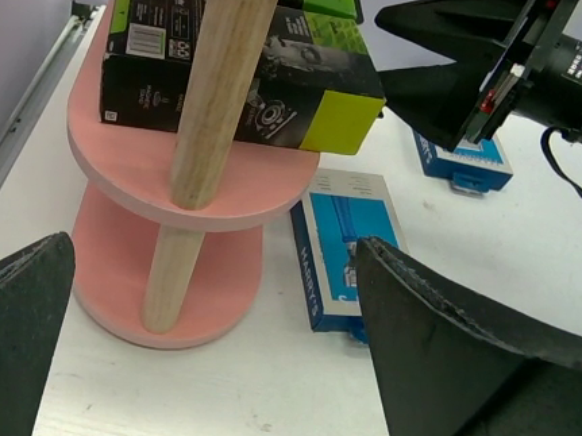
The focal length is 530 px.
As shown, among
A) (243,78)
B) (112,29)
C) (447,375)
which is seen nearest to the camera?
(447,375)

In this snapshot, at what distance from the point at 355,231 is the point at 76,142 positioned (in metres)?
0.33

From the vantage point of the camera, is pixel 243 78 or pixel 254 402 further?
pixel 254 402

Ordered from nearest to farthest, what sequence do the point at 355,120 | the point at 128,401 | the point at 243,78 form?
the point at 243,78 < the point at 355,120 < the point at 128,401

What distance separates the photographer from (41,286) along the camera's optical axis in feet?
0.39

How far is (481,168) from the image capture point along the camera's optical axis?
713 millimetres

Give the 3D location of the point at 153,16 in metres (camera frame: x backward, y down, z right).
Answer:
(-0.330, -0.131, -0.089)

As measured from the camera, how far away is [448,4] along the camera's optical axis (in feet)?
1.09

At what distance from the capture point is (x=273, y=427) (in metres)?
0.45

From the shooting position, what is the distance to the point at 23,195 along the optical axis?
1.669 ft

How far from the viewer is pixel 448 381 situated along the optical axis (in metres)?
0.09

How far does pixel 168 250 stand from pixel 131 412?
0.15m

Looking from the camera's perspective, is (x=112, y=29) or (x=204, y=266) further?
(x=204, y=266)

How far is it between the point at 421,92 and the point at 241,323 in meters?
0.26

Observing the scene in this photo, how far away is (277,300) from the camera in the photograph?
0.53 metres

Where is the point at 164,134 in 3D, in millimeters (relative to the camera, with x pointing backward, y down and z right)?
(-343, -55, -84)

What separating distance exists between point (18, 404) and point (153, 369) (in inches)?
13.90

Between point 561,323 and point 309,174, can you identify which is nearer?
point 309,174

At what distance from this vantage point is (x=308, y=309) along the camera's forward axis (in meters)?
0.53

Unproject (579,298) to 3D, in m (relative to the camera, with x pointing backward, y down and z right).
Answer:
(-0.661, 0.093, 0.336)

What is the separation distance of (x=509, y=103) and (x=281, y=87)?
0.458 ft

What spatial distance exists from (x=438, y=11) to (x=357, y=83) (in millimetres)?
65

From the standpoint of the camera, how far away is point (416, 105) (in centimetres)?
39.2
